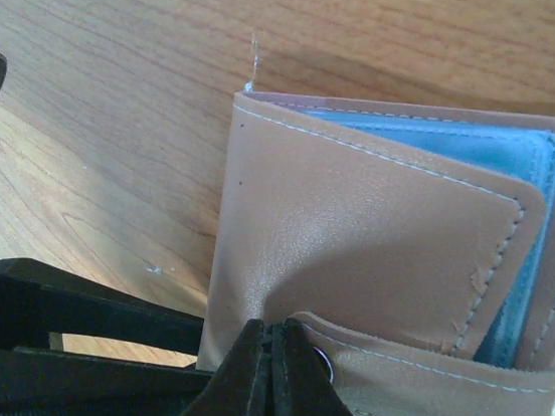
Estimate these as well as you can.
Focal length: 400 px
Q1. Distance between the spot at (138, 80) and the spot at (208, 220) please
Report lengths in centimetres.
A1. 5.5

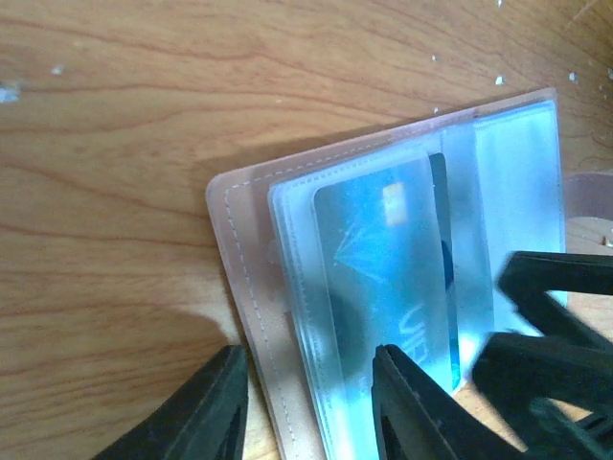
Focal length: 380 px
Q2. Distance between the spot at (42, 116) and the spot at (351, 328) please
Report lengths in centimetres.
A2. 8.5

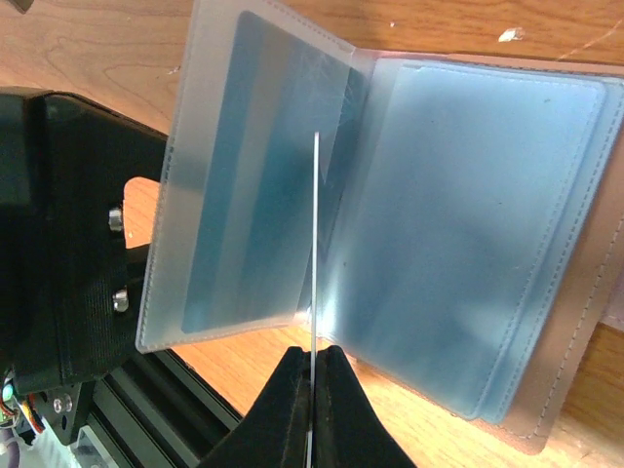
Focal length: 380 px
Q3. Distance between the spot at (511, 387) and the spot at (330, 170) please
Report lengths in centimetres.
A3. 8.6

